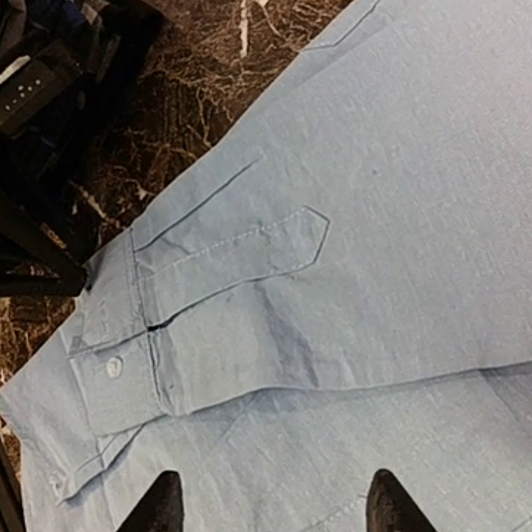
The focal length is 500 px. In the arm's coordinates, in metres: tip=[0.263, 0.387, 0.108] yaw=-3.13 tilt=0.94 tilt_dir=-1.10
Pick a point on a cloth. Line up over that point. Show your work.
Cloth: at (526, 200)
Where the gripper would land: (405, 456)
Gap right in the image ≈ 0.054 m
Gap up in the image ≈ 0.085 m
Image right, in the arm's axes = (cos(yaw), sin(yaw)) = (cos(-3.13), sin(-3.13)) = (-1.000, -0.012)
Image up, in the arm's axes = (-sin(yaw), cos(yaw)) = (0.012, -1.000)
Move = gap right × image right + gap up × image up = 0.054 × (-1.000, -0.012) + 0.085 × (0.012, -1.000) = (-0.053, -0.086) m
Goal = tip + move = (0.263, 0.387) + (-0.053, -0.086) = (0.210, 0.301) m
Length of the move = √((-0.053)² + (-0.086)²) = 0.101 m
Lined up before the move (within 0.02 m)? 0.101 ≥ 0.02, so no
